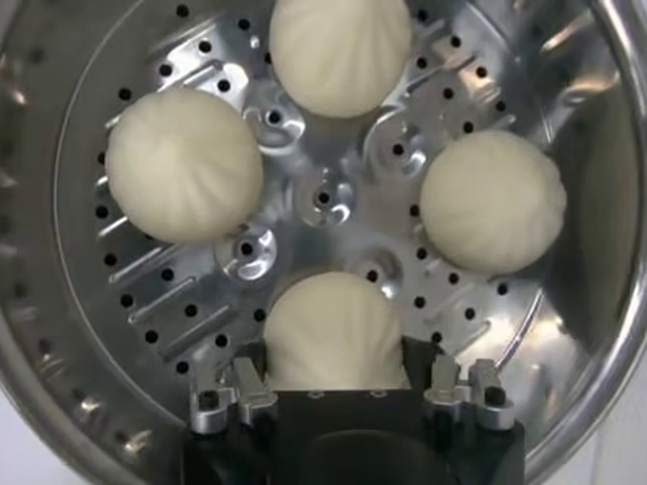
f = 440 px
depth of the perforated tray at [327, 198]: 243 mm
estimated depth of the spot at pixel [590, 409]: 184 mm
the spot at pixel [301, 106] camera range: 230 mm
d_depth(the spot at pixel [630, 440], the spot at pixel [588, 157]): 171 mm
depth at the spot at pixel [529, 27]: 230 mm
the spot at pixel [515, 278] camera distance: 247 mm
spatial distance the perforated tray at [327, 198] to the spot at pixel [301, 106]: 51 mm
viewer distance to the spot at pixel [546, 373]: 213 mm
